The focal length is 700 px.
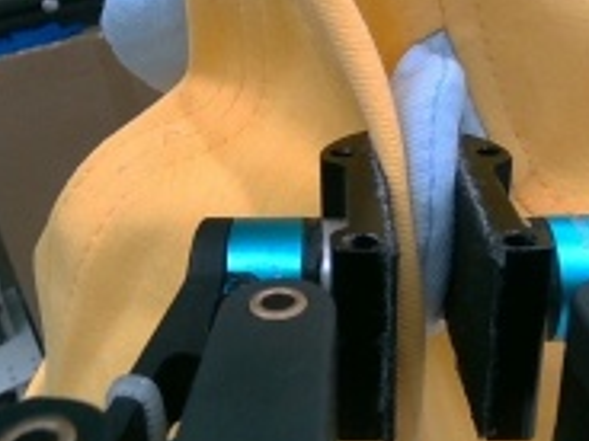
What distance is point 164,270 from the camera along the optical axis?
14.7 cm

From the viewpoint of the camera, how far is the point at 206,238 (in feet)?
0.284

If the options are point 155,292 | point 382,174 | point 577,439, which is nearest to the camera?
point 577,439

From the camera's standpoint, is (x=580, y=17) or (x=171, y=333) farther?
(x=580, y=17)

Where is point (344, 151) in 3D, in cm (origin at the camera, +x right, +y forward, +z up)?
(0.7, 10.2, 1.0)

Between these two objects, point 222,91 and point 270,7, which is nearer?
point 270,7

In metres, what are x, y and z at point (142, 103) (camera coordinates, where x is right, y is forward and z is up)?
(-0.379, 1.758, 0.296)

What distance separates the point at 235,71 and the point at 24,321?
2.153 meters

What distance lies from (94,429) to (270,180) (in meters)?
0.091

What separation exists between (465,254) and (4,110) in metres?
1.737

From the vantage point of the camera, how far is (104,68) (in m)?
1.700

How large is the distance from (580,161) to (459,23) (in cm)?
4.0

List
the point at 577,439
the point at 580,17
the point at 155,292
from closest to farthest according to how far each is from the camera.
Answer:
the point at 577,439 → the point at 580,17 → the point at 155,292

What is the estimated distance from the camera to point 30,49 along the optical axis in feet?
5.370

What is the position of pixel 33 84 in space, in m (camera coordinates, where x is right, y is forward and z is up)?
(-0.612, 1.657, 0.323)

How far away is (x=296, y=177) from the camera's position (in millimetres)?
140

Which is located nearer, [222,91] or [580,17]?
[580,17]

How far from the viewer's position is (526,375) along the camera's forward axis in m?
0.082

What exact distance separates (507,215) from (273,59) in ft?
0.242

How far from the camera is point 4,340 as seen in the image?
2101 mm

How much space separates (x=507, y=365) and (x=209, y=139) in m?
0.096

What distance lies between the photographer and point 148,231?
0.147 m

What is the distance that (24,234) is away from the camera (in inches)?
70.68
